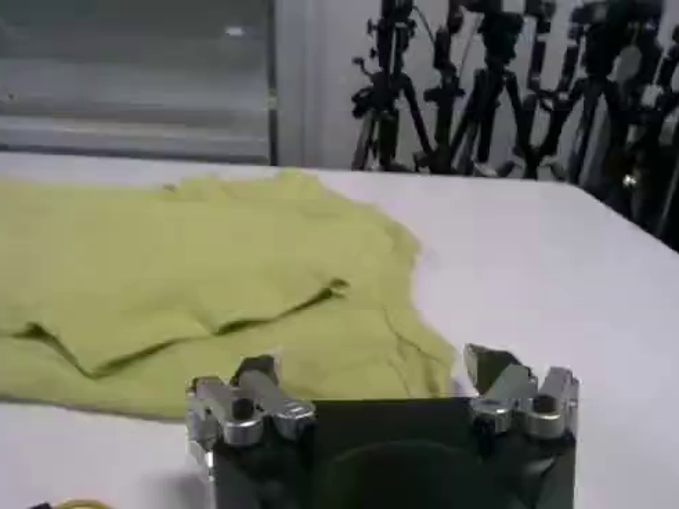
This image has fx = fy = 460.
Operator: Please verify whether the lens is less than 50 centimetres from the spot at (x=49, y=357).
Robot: Yes
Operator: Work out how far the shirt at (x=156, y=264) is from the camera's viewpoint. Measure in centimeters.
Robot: 33.9
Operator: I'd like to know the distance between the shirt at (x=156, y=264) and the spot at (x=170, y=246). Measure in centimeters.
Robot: 3.2
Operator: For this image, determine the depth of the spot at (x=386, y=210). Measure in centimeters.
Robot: 47.2
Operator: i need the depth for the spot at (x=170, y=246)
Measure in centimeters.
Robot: 36.8
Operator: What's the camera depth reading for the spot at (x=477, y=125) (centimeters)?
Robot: 114.9
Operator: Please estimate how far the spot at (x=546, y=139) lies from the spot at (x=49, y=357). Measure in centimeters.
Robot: 134.4
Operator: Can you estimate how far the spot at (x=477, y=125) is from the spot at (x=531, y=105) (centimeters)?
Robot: 20.9
